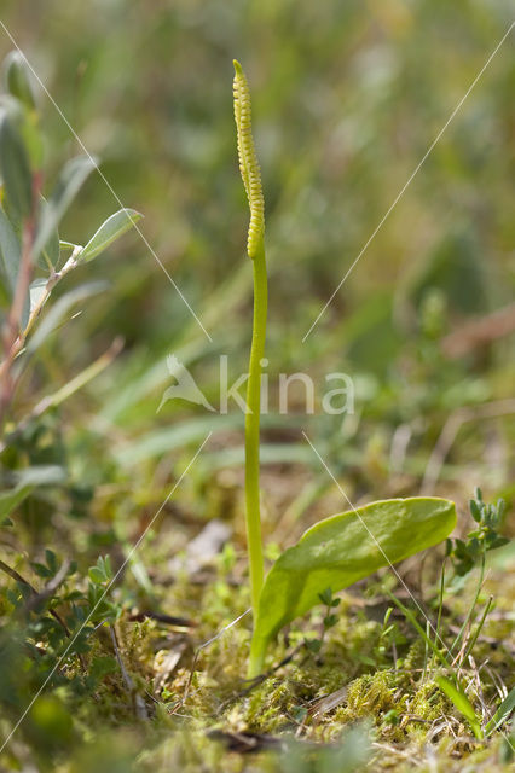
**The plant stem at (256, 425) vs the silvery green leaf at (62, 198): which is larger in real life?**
the plant stem

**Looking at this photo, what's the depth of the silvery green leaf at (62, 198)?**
about 20.8 centimetres

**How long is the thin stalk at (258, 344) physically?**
about 11.8 centimetres

